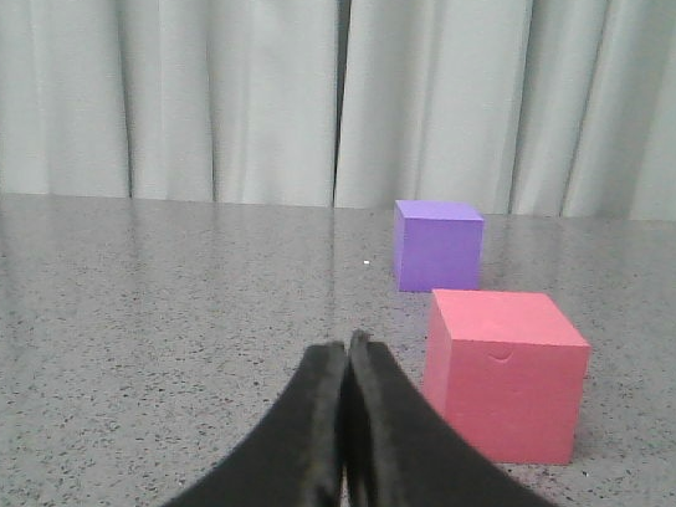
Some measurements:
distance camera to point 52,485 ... 25.5 centimetres
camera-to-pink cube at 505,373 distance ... 26.4 centimetres
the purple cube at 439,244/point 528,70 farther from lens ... point 528,70
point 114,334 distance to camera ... 38.7 centimetres
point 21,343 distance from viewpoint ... 37.1 centimetres
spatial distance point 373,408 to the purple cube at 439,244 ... 37.9 centimetres
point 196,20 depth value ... 67.3 centimetres
